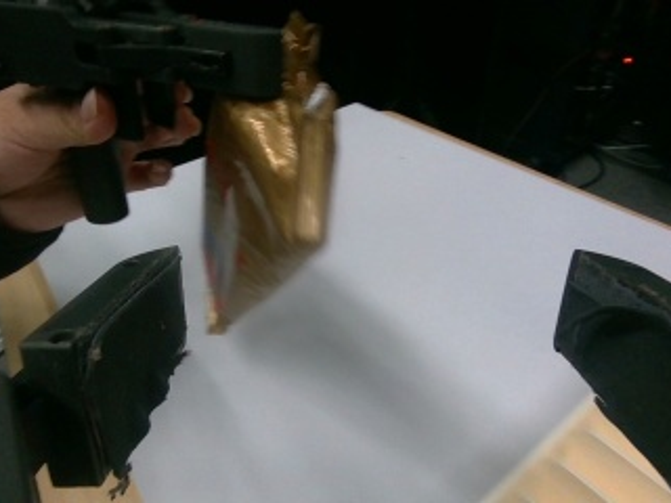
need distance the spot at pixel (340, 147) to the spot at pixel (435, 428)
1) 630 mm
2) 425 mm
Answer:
2) 425 mm
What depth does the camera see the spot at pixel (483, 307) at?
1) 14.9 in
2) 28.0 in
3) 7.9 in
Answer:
1) 14.9 in
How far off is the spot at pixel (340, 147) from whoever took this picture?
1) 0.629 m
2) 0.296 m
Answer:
1) 0.629 m
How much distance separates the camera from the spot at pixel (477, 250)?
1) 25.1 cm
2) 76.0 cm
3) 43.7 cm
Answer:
3) 43.7 cm
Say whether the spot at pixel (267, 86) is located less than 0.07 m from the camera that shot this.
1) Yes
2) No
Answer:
2) No
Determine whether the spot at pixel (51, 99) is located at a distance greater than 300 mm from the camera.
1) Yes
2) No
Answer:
2) No
